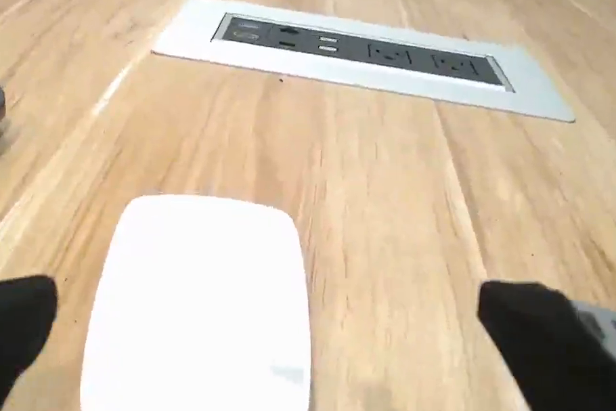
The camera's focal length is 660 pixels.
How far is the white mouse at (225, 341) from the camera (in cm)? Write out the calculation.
Real span ≈ 6.1 cm
Endpoints: (87, 333), (309, 347)
Span in pixels = sqrt((309 - 87)^2 + (347 - 333)^2) = 222 px
Distance from the camera = focal length * real span / span in pixels = 660 * 6.1 / 222 = 18.1 cm
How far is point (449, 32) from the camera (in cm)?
49.1
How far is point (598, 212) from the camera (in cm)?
27.8
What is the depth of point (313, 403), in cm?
17.0
